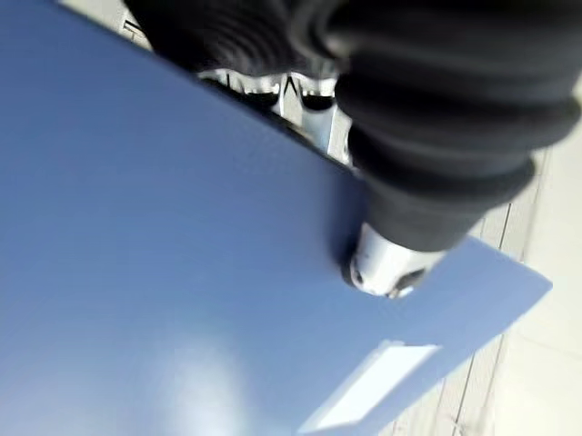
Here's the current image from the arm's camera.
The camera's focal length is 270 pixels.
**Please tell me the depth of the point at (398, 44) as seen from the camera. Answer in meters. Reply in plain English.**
From the viewpoint of this photo, the point at (398, 44) is 0.044 m away.

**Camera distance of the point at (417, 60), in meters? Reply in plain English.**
The depth of the point at (417, 60) is 0.045 m.

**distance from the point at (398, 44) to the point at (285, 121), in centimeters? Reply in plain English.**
The straight-line distance between the point at (398, 44) and the point at (285, 121) is 4.5 cm.

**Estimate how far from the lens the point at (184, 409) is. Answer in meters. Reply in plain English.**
Seen from the camera, the point at (184, 409) lies at a depth of 0.116 m.

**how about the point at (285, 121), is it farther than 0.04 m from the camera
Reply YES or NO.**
YES

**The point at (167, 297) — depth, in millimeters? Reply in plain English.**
The point at (167, 297) lies at roughly 79 mm from the camera.

